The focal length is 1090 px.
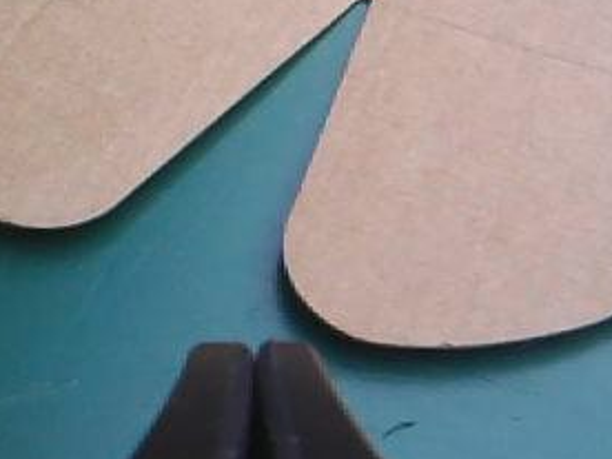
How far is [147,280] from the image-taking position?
0.699ft

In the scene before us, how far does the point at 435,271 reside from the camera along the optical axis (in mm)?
219

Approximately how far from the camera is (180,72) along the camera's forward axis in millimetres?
242

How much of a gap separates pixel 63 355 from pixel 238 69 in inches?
3.09

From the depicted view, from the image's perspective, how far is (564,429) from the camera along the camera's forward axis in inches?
8.09

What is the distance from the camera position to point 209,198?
0.739 ft

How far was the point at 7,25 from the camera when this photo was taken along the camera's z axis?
244 millimetres

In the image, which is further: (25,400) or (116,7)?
(116,7)

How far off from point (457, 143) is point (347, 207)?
0.103 ft

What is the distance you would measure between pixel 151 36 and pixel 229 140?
0.113ft

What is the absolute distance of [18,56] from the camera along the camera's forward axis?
0.240 m

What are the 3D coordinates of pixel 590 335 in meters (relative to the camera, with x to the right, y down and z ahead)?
(0.054, 0.020, 0.217)

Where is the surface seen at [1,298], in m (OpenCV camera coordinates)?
(-0.058, 0.013, 0.208)

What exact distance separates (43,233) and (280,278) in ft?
0.157

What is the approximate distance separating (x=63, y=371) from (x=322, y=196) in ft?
0.207

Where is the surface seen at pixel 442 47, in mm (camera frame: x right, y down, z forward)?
(32, -43, 255)

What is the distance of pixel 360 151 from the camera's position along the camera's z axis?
23.5 centimetres

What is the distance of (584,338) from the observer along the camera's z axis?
0.217 metres

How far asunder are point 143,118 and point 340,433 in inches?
5.73
